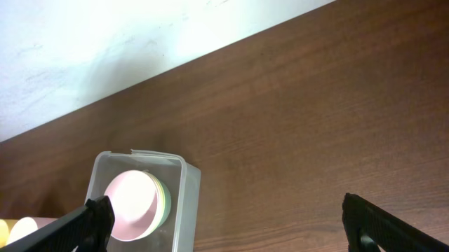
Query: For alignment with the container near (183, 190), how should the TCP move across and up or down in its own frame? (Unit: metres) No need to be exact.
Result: 0.06 to the left / 0.18 down
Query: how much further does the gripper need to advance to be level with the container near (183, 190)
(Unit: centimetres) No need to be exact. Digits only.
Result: 22
